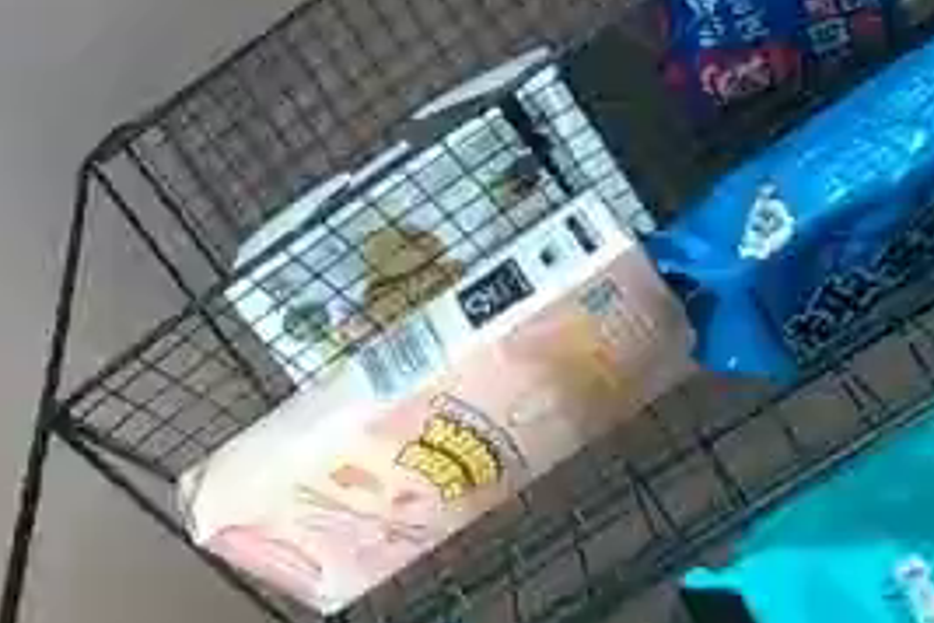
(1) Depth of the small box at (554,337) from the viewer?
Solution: Depth: 38 cm.
